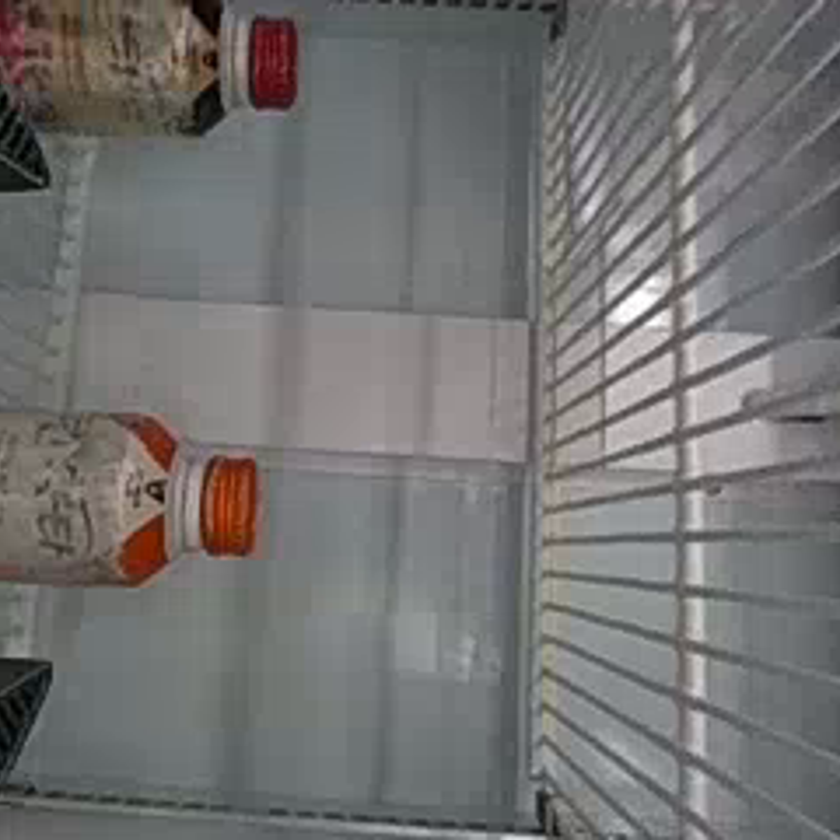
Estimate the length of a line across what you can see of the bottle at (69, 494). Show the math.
True span ≈ 6.2 cm
Edge pixels: (66, 586), (73, 414)
Span in the image = √((73 − 66)² + (586 − 414)²) = 172 px
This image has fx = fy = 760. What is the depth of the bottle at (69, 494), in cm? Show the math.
Depth = focal length × true span / span in the image = 760 × 6.2 / 172 = 27.4 cm
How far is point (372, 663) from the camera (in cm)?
41.7
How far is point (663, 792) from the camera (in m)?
0.243
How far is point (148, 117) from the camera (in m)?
0.319
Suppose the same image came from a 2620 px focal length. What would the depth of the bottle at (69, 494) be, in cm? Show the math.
Depth = focal length × true span / span in the image = 2620 × 6.2 / 172 = 94.4 cm
